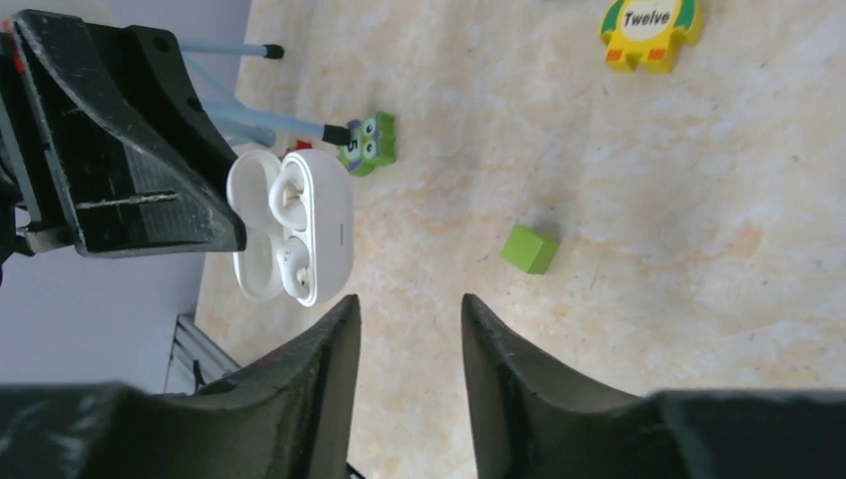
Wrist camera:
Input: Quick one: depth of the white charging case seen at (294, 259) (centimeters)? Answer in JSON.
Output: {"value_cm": 18.0}
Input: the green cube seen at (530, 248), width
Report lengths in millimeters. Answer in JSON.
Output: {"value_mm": 33}
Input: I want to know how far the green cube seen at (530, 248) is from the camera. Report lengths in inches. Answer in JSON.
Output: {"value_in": 11.2}
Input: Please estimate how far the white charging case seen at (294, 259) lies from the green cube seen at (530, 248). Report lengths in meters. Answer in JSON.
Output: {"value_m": 0.163}
